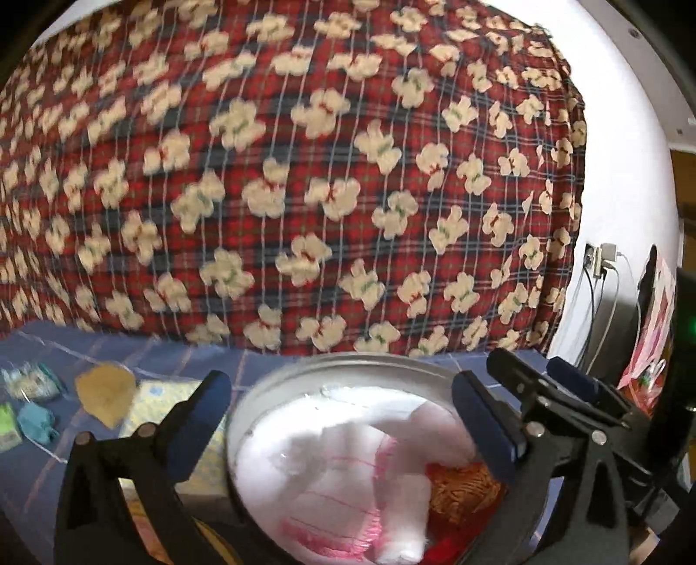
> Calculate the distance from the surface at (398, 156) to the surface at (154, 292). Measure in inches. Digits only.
16.3
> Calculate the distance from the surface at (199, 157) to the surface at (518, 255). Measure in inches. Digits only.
22.9
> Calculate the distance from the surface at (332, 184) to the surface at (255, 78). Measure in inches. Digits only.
7.8
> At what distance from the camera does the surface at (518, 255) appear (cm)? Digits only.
44.8
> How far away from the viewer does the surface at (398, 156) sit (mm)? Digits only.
343
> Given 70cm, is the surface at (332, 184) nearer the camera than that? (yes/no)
Yes
